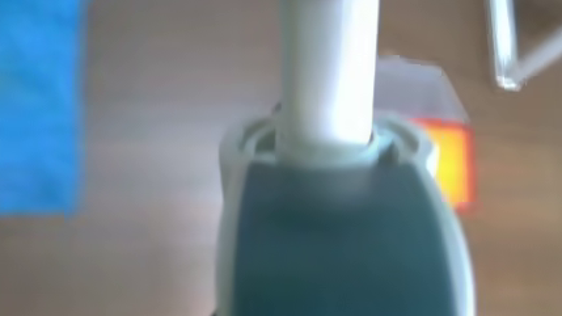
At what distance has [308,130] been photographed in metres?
0.078

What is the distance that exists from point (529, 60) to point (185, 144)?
1.254ft

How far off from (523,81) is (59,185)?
53.9cm

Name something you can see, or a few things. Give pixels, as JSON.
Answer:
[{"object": "pipette", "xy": [336, 262]}]

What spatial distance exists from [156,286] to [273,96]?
21.3 cm

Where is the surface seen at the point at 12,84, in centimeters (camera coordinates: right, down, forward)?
(-23.0, -6.3, 37.6)

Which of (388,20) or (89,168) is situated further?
(388,20)

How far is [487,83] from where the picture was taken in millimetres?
510

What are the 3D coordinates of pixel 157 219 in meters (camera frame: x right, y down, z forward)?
(-0.113, 0.057, 0.401)

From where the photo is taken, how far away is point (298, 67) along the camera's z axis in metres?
0.076

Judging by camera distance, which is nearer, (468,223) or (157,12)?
(157,12)

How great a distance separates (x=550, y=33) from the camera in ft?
1.787

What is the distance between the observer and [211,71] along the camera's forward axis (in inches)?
16.74

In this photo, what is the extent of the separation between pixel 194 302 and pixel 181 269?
0.108ft

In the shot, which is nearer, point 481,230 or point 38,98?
point 38,98

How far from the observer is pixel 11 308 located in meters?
0.367

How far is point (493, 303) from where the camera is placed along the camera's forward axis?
48.8 cm

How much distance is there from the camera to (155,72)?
16.20 inches
